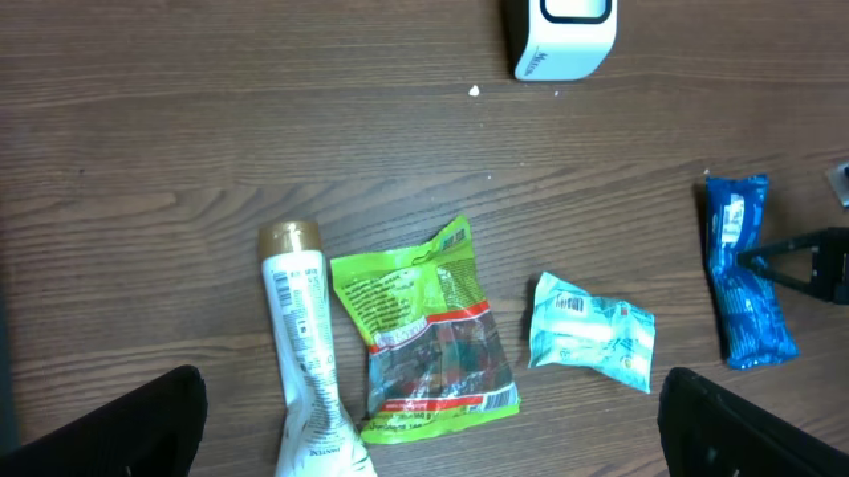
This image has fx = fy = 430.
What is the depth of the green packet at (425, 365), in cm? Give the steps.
Actual size ≈ 15.5 cm
Edge pixels: (392, 251), (445, 433)
Size in pixels = √((445 − 392)² + (433 − 251)²) = 190 px
Distance = focal length × actual size / size in pixels = 430 × 15.5 / 190 = 35.1 cm
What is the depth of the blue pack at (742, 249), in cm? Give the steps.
Actual size ≈ 18.7 cm
Edge pixels: (730, 179), (762, 363)
Size in pixels = √((762 − 730)² + (363 − 179)²) = 187 px
Distance = focal length × actual size / size in pixels = 430 × 18.7 / 187 = 43.0 cm
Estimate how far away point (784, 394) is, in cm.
43.8
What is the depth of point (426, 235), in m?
0.394
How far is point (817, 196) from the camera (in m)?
0.492
